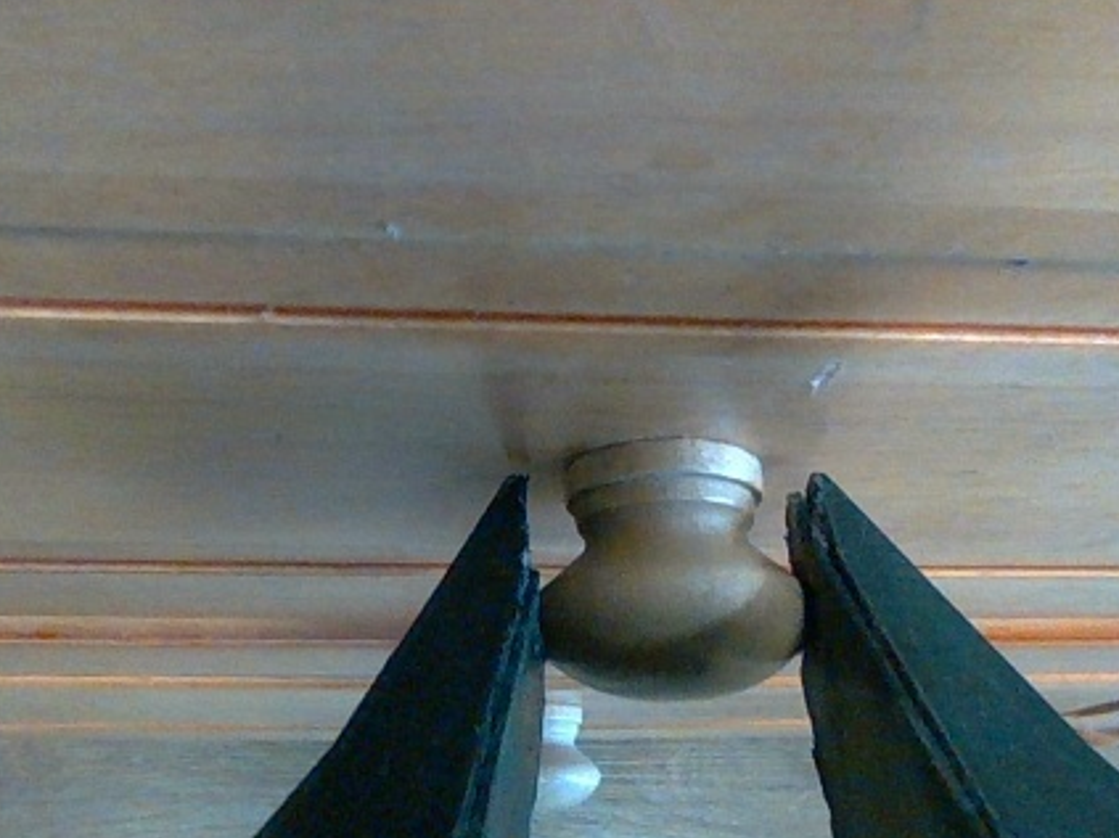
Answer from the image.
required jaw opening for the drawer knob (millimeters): 19
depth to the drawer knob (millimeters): 84
